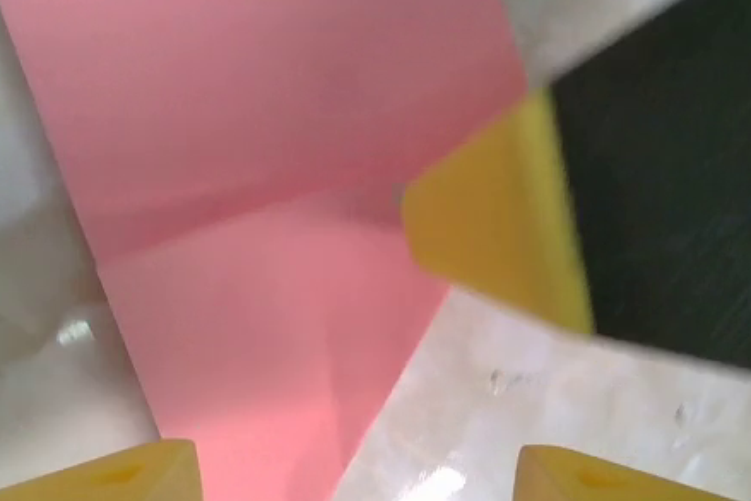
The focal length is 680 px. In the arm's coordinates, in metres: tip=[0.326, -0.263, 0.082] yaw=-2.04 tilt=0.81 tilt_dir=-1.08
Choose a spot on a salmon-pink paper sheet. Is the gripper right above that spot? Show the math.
Salmon-pink paper sheet: pixel (252, 9)
Spot straight below the gripper: (199, 425)
Offset right in the image ≈ 0.008 m
Offset up in the image ≈ 0.104 m
Image right, in the arm's axes = (cos(yaw), sin(yaw)) = (cos(-2.04), sin(-2.04)) = (-0.452, -0.892)
Image up, in the arm's axes = (-sin(yaw), cos(yaw)) = (0.892, -0.452)
Move = offset right * image right + offset up * image up = 0.008 * (-0.452, -0.892) + 0.104 * (0.892, -0.452) = (0.089, -0.054) m
New position = tip + move = (0.326, -0.263) + (0.089, -0.054) = (0.415, -0.317) m
Length of the move = sqrt(0.089^2 + (-0.054)^2) = 0.104 m
Lined up (within 0.02 m)? 0.104 >= 0.02, so no
